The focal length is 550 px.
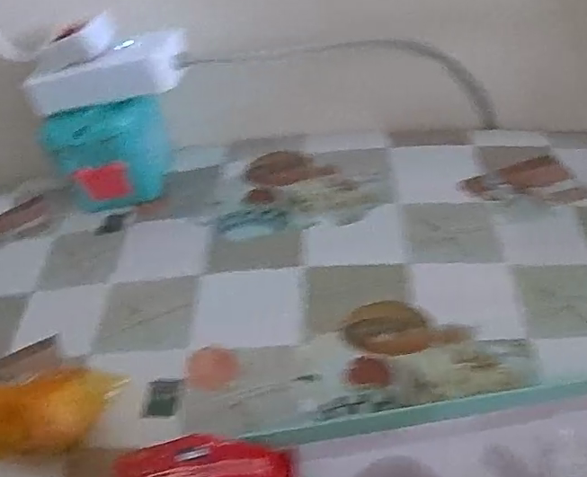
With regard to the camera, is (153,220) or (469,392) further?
(153,220)

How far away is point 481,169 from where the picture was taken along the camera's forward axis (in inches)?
16.04

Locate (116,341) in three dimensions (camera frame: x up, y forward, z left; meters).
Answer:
(-0.061, 0.328, 0.110)

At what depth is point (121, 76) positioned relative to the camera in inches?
14.00

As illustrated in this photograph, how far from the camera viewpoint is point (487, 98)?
437mm

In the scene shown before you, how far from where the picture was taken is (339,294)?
0.34 meters

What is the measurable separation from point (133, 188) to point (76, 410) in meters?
0.20

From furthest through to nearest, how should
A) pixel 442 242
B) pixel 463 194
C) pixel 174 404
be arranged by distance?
pixel 463 194 → pixel 442 242 → pixel 174 404

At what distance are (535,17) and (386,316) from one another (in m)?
0.27

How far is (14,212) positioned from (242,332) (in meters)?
0.27

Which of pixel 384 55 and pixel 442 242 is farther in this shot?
pixel 384 55

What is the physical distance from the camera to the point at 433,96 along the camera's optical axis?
0.44 metres

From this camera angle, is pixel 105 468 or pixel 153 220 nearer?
pixel 105 468

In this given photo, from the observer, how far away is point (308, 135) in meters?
0.46

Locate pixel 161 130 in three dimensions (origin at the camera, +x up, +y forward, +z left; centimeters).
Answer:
(9.2, 44.0, 10.6)

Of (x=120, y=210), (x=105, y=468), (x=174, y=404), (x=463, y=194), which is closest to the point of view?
(x=105, y=468)

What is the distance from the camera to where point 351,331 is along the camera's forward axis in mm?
313

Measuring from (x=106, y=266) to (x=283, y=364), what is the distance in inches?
6.25

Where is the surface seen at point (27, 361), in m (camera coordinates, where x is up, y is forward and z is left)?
(-0.072, 0.326, 0.175)

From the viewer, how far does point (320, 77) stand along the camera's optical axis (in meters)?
0.43

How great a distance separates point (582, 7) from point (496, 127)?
0.14 meters

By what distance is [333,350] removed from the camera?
0.30m

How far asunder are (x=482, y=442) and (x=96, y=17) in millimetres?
361
